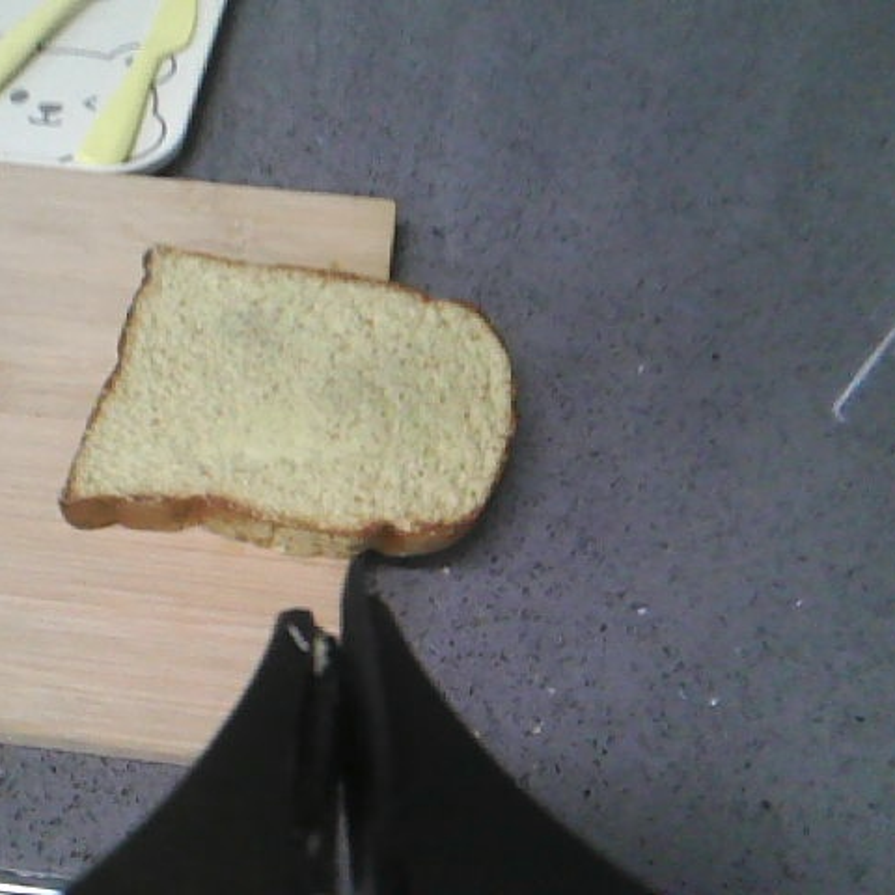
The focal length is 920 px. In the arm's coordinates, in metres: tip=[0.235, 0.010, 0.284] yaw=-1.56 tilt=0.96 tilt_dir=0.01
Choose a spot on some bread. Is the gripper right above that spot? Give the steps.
Bread: pixel (301, 411)
Spot straight below the gripper: (343, 890)
Error right in the image ~ -0.010 m
Error up in the image ~ 0.144 m
Image right, in the arm's axes = (cos(yaw), sin(yaw)) = (cos(-1.56), sin(-1.56)) = (0.011, -1.000)
Image up, in the arm's axes = (-sin(yaw), cos(yaw)) = (1.000, 0.011)
Move = error right * image right + error up * image up = -0.010 * (0.011, -1.000) + 0.144 * (1.000, 0.011) = (0.144, 0.012) m
Target = tip + move = (0.235, 0.010) + (0.144, 0.012) = (0.379, 0.022) m
Distance to move = sqrt(0.144**2 + 0.012**2) = 0.144 m
Lined up (within 0.02 m)? 0.144 >= 0.02, so no
